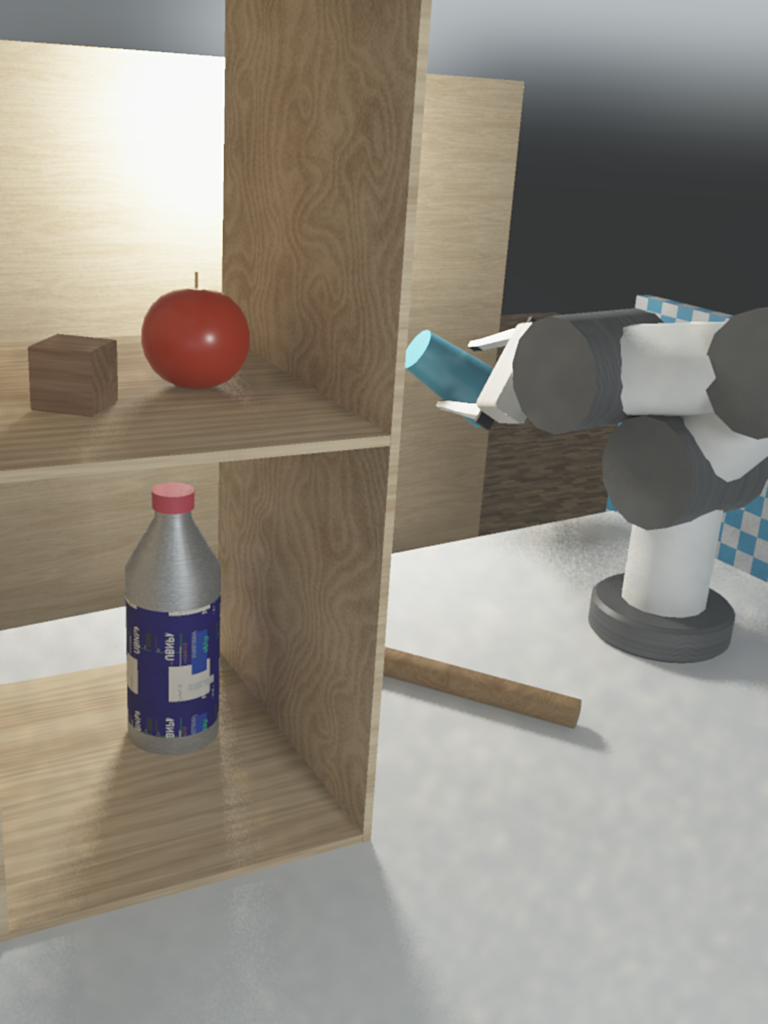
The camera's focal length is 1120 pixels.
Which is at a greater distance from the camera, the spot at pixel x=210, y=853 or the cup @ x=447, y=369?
The cup @ x=447, y=369.

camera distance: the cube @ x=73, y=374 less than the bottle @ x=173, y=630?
Yes.

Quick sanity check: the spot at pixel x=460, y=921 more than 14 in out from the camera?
Yes.

